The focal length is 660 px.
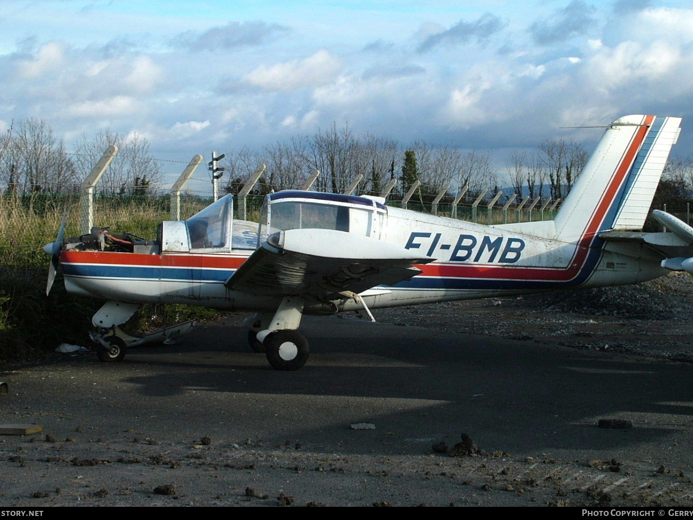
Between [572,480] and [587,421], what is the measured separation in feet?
5.98

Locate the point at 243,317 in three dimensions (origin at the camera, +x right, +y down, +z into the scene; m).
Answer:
(-2.14, 1.19, 13.84)

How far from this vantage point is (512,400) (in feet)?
22.0

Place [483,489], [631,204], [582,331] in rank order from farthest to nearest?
[582,331] → [631,204] → [483,489]

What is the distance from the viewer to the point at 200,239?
28.6 feet

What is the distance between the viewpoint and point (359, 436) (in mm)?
5429

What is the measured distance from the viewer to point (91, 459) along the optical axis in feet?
14.7

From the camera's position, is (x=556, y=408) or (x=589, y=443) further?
(x=556, y=408)

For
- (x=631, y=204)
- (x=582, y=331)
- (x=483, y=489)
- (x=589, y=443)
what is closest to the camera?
(x=483, y=489)

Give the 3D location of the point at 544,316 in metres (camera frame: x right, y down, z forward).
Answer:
(4.13, 1.17, 13.79)

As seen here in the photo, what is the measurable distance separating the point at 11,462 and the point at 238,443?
5.17 feet

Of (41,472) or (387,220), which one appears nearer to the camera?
(41,472)

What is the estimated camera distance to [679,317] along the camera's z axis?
1301 centimetres

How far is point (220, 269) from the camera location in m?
8.65

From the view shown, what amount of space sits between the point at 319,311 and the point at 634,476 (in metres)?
5.32

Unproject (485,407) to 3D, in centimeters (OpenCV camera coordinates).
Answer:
(135, 143, 643)

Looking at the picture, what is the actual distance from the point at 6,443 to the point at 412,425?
3.21m

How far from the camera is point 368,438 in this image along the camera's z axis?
5362 millimetres

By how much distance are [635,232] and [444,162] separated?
2920 centimetres

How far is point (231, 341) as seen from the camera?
34.7ft

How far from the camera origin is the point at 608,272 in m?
9.60

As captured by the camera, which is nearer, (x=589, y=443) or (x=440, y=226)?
(x=589, y=443)

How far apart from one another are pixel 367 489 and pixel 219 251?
526 centimetres
